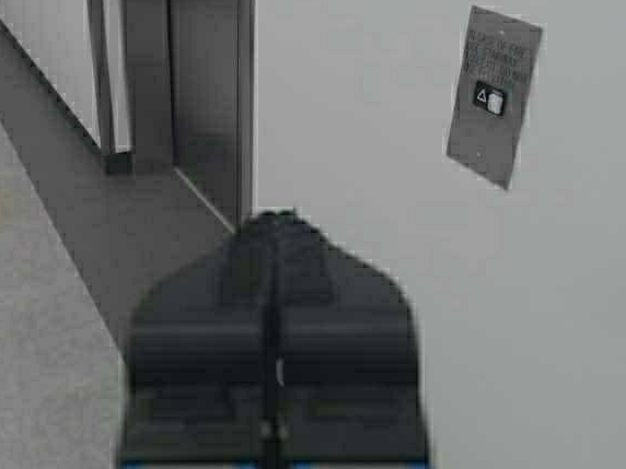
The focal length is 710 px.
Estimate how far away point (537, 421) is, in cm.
88.6
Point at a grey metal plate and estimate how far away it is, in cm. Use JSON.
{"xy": [500, 50], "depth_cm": 82.4}
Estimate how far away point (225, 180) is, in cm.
227.1
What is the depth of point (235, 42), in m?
2.006
